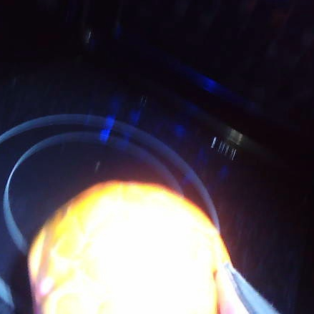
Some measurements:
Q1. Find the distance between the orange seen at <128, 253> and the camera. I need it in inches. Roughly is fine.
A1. 4 inches

